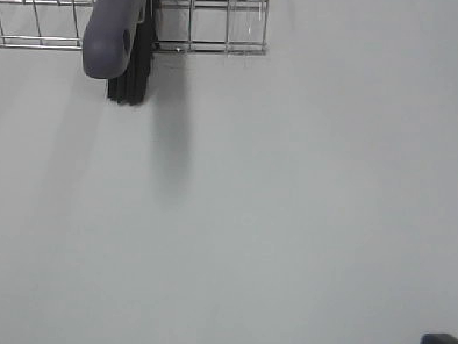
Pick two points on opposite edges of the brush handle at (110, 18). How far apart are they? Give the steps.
Real span ≈ 2.8 cm
Edge pixels: (92, 13), (136, 26)
Apparent span = √((136 − 92)² + (26 − 13)²) = 46 px
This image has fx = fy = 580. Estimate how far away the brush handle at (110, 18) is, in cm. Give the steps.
Depth = focal length × real span / apparent span = 580 × 2.8 / 46 = 35.3 cm
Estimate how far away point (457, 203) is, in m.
0.455
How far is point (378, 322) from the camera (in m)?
0.389
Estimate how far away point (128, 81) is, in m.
0.523
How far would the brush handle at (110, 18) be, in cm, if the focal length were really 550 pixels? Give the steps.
Depth = focal length × real span / apparent span = 550 × 2.8 / 46 = 33.5 cm
